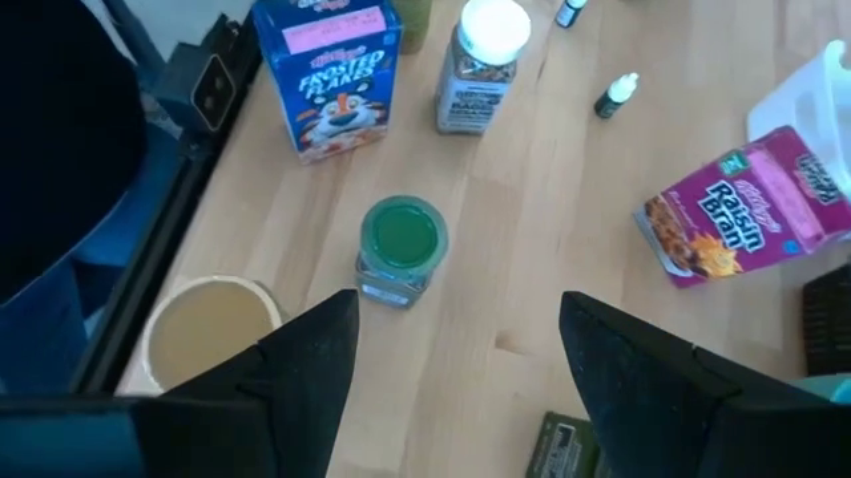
> What planar nudge makes the fingers point straight at the tan disc?
10.3 cm to the left, 5.0 cm down
> Tell me the end-effector-frame translation to the white-lidded spice jar @ x=482, y=60.
2.6 cm to the right, 6.5 cm up, 19.9 cm forward
> Please say if the green-lidded jar @ x=398, y=246 is on the left or right of the tool.
Left
> How far in the gripper's pointing direction does the tan disc lie beyond the fingertips?
About 6.7 cm
> What is the distance that the fingertips are from the pink Raisin Bran box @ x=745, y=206?
About 24.3 cm
> What's the remaining forward stroke to the green-lidded jar @ x=398, y=246?
About 10.5 cm
